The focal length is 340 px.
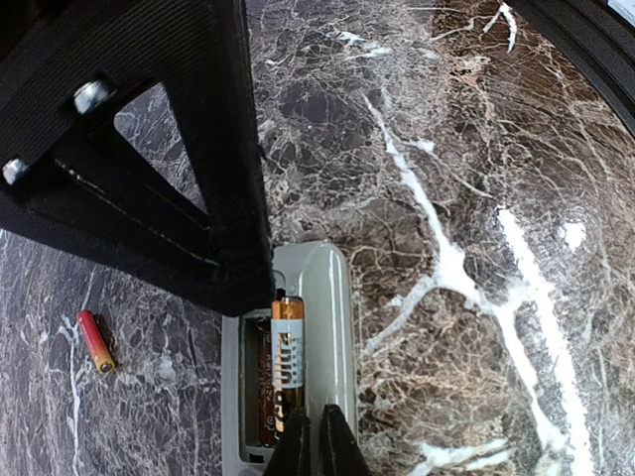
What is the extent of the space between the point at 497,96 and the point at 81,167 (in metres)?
0.168

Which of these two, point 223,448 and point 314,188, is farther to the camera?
point 314,188

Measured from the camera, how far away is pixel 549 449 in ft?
0.259

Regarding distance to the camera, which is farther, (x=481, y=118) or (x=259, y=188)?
(x=481, y=118)

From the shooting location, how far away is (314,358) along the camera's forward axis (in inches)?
4.04

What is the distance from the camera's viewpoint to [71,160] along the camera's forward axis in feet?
0.207

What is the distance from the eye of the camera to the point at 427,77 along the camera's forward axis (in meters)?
0.155

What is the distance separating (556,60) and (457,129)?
0.080 meters

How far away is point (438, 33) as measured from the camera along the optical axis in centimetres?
16.6

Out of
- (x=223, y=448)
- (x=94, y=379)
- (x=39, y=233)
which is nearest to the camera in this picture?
(x=39, y=233)

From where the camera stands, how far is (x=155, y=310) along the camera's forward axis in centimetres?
15.9

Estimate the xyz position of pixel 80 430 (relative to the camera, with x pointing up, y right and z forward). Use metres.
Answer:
(-0.114, -0.136, 0.148)

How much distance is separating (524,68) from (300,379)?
7.02 inches

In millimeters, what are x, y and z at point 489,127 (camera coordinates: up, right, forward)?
(50, 81, 132)

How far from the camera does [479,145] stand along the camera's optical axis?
0.131 meters

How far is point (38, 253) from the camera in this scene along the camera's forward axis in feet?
0.775

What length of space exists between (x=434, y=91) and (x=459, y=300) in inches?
4.05

